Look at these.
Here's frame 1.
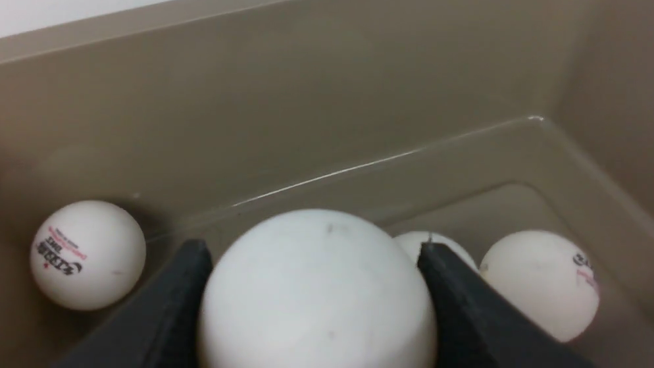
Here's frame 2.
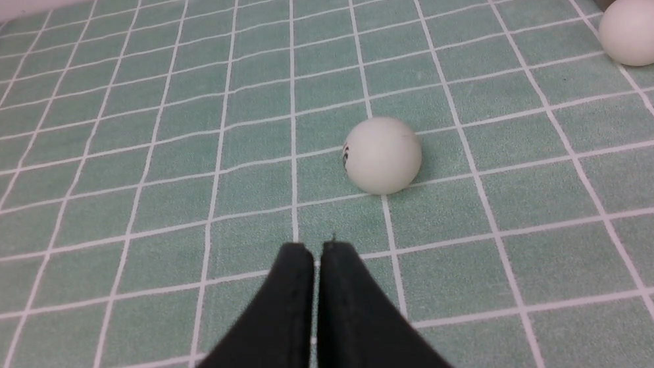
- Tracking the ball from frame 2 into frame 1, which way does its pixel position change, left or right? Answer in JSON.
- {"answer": "left"}
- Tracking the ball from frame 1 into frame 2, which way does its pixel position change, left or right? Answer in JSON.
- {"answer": "right"}
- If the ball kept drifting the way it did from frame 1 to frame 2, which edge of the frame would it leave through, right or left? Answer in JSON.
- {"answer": "right"}
